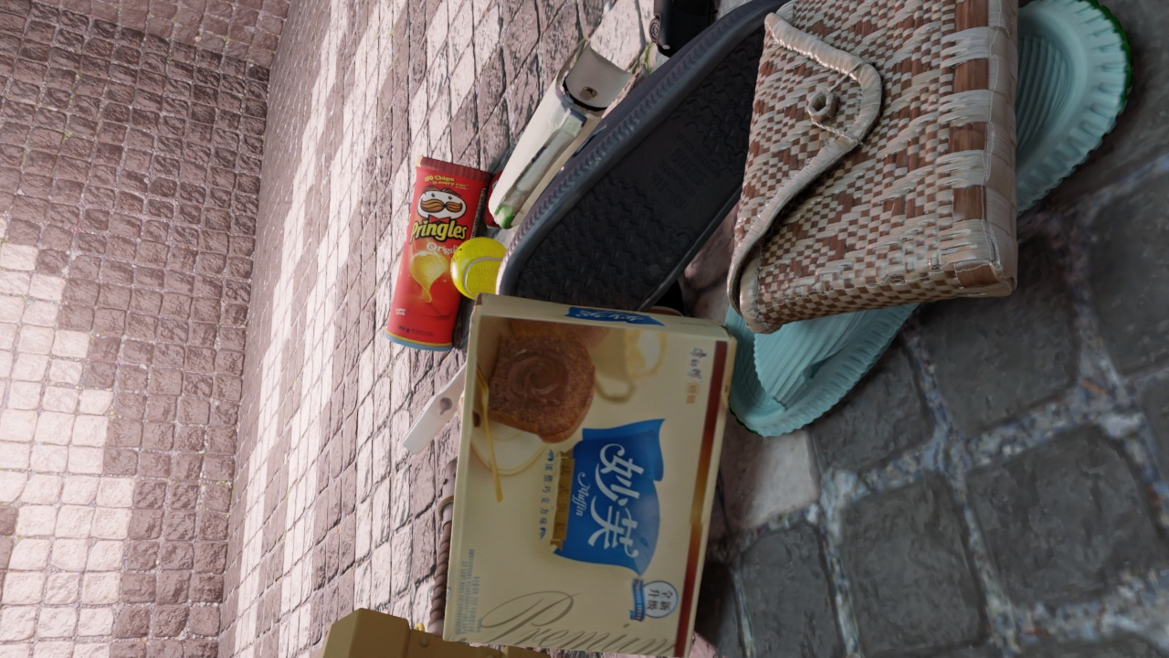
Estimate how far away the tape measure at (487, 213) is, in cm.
91.7
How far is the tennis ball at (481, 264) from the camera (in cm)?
87.0
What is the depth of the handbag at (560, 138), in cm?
69.0
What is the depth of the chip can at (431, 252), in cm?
97.8
